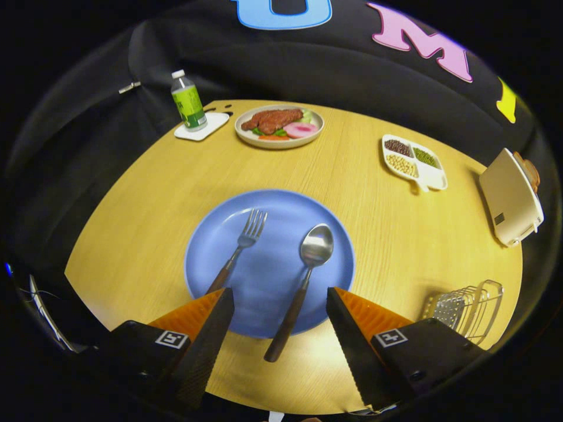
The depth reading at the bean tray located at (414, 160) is 32.2 cm.
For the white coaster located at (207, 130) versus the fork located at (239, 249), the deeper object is the white coaster.
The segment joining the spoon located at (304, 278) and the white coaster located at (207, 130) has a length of 44.5 cm.
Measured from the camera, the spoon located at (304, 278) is 20.5 cm away.
